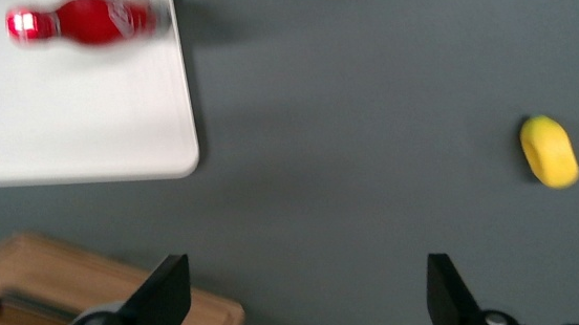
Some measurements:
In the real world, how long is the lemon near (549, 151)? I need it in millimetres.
87 millimetres
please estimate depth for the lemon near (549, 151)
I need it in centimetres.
43.1 centimetres
